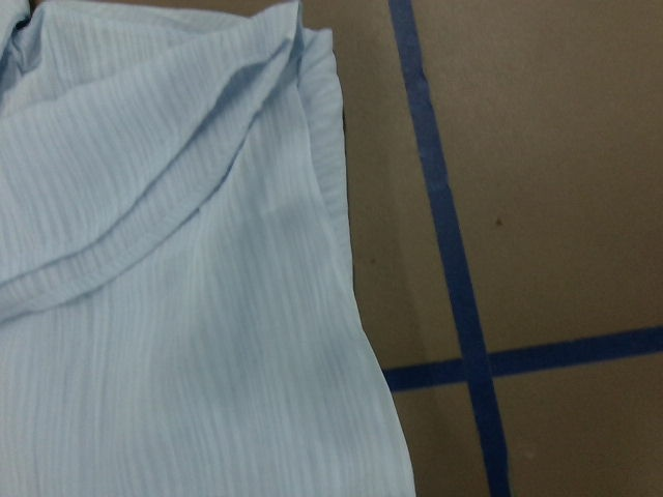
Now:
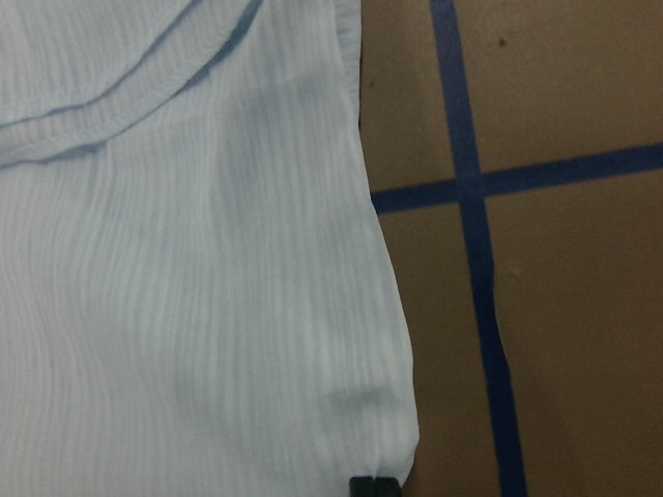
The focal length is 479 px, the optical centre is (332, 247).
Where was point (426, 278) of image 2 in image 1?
[438, 460]
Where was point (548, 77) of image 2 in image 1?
[547, 256]
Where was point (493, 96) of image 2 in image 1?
[494, 275]
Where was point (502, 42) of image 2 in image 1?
[499, 222]
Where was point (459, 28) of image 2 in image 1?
[455, 206]
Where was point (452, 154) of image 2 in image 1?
[456, 333]
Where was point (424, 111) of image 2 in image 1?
[426, 288]
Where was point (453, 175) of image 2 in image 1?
[459, 355]
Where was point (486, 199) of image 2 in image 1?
[493, 379]
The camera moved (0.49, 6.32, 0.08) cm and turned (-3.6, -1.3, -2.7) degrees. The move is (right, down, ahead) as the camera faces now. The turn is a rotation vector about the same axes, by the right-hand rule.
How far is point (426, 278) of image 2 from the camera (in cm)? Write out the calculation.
Match in image 1: (438, 460)
Lens distortion: small
With the camera's turn undone = (438, 460) rotated by (3.6, 1.3, 2.7) degrees = (437, 431)
Disparity in y = 431 - 278 = 153 px
Pixels from centre = 431 - 247 = 184 px
Depth = (focal length · move down - pixels from centre · move ahead) / disparity = (479 · 6.32 - 184 · 0.08) / 153 = (3027.28 - 14.72) / 153 = 3012.56 / 153 = 19.7 cm
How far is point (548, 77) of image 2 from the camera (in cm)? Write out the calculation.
Match in image 1: (547, 256)
Lens distortion: small
With the camera's turn undone = (547, 256) rotated by (3.6, 1.3, 2.7) degrees = (560, 236)
Disparity in y = 236 - 77 = 159 px
Pixels from centre = 236 - 247 = -11 px
Depth = (focal length · move down - pixels from centre · move ahead) / disparity = (479 · 6.32 - (-11) · 0.08) / 159 = (3027.28 - (-0.88)) / 159 = 3028.16 / 159 = 19.0 cm
